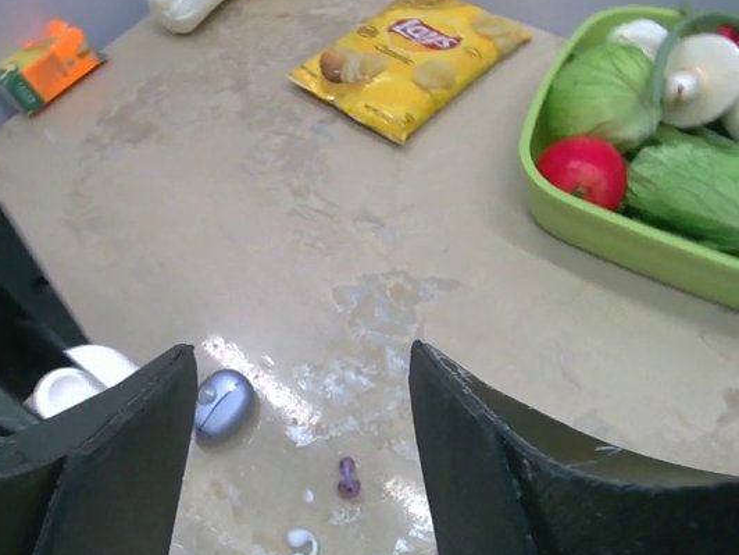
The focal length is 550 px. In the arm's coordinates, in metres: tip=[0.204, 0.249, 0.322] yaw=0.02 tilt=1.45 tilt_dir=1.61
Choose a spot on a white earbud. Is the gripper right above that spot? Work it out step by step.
White earbud: pixel (299, 537)
Where the gripper would land: (350, 534)
Error right in the image ≈ -0.038 m
Error up in the image ≈ -0.001 m
Image right, in the arm's axes = (cos(yaw), sin(yaw)) = (cos(0.02), sin(0.02)) = (1.000, 0.020)
Image up, in the arm's axes = (-sin(yaw), cos(yaw)) = (-0.020, 1.000)
Move = error right * image right + error up * image up = -0.038 * (1.000, 0.020) + (-0.001) * (-0.020, 1.000) = (-0.038, -0.002) m
New position = tip + move = (0.204, 0.249) + (-0.038, -0.002) = (0.166, 0.247) m
Length of the move = sqrt((-0.038)^2 + (-0.002)^2) = 0.038 m
Lined up (within 0.02 m)? 0.038 >= 0.02, so no
